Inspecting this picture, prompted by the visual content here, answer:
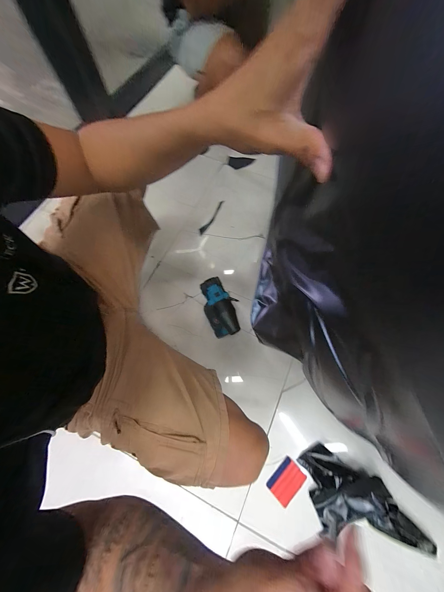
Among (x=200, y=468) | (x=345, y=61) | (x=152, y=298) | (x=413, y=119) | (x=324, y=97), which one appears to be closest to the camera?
(x=345, y=61)

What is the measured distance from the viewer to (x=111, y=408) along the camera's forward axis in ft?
1.165

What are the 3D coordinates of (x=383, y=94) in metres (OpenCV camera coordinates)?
(0.162, -0.203, 0.207)

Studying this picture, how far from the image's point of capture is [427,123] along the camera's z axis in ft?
0.785

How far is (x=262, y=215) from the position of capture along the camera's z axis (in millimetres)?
906

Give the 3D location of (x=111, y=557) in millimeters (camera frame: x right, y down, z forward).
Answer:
(-118, 279, 220)

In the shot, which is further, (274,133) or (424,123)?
(424,123)

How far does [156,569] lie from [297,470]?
1.755 feet

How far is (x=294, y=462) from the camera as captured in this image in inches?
23.54

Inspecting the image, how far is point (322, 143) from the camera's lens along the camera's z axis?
0.136 m

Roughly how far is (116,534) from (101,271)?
15.65 inches

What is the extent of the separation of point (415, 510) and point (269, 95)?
3.017ft

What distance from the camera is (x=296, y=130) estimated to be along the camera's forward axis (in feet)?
0.468

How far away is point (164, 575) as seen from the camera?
0.191 m

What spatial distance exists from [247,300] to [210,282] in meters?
0.271

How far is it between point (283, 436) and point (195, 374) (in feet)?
1.396

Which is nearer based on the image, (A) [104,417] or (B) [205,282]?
(A) [104,417]

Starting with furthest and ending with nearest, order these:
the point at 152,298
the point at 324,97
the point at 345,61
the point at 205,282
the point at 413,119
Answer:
the point at 152,298, the point at 205,282, the point at 413,119, the point at 324,97, the point at 345,61

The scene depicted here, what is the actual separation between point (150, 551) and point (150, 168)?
424 mm

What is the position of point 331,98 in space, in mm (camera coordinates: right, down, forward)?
(109, -198, 206)

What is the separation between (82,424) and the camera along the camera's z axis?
372 millimetres

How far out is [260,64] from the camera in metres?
0.133
